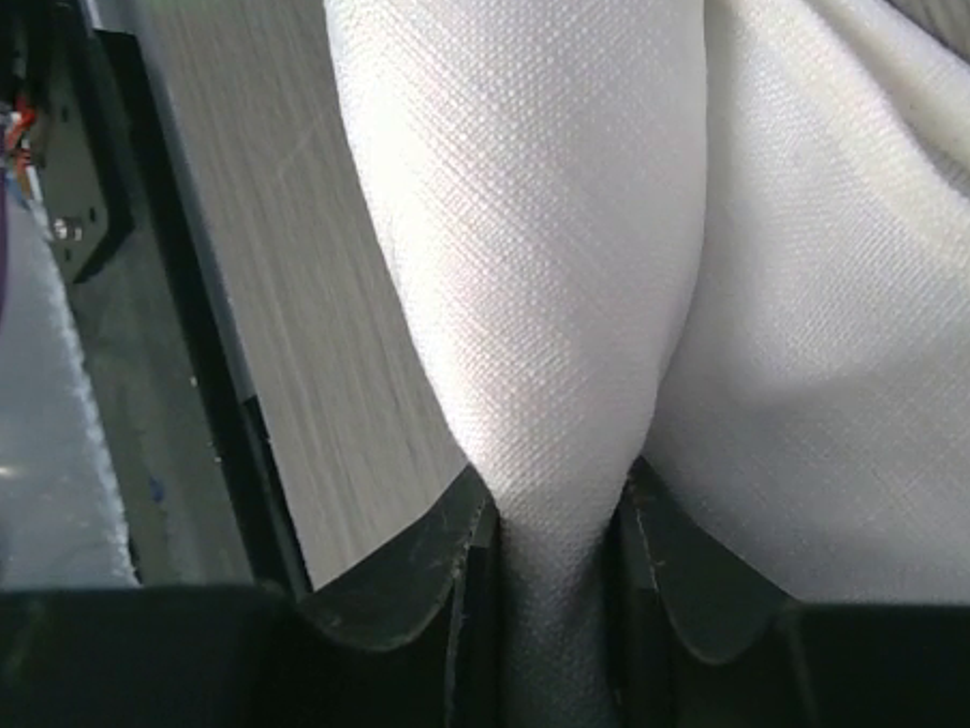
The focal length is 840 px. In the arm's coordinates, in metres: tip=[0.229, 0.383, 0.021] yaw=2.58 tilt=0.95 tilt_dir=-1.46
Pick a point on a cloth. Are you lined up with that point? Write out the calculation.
Cloth: at (711, 222)
Going straight down, the gripper lands at: (596, 462)
Gap right in the image: about 0.024 m
Gap up in the image: about 0.043 m
Image right, in the arm's axes = (cos(yaw), sin(yaw)) = (cos(2.58), sin(2.58)) = (-0.846, 0.533)
Image up, in the arm's axes = (-sin(yaw), cos(yaw)) = (-0.533, -0.846)
Move = gap right * image right + gap up * image up = 0.024 * (-0.846, 0.533) + 0.043 * (-0.533, -0.846) = (-0.043, -0.024) m
Target = tip + move = (0.229, 0.383) + (-0.043, -0.024) = (0.186, 0.359) m
Distance to move = sqrt((-0.043)^2 + (-0.024)^2) = 0.049 m
Lined up (within 0.02 m)? 0.049 >= 0.02, so no
